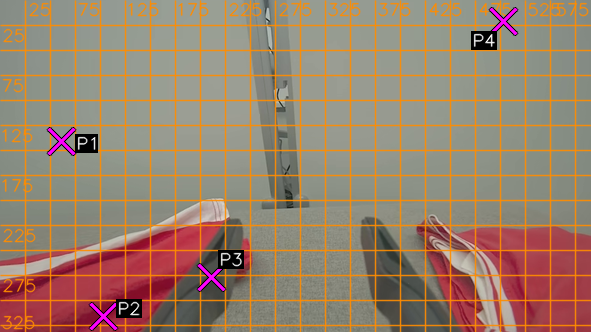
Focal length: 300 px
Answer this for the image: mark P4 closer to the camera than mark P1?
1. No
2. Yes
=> 2. Yes
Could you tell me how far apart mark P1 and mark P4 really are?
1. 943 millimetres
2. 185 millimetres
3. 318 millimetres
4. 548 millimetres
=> 1. 943 millimetres
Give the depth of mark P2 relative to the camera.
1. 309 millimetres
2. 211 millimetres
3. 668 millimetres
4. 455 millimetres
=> 2. 211 millimetres
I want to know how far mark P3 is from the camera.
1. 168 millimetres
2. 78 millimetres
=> 2. 78 millimetres
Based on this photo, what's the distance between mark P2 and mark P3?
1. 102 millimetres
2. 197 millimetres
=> 2. 197 millimetres
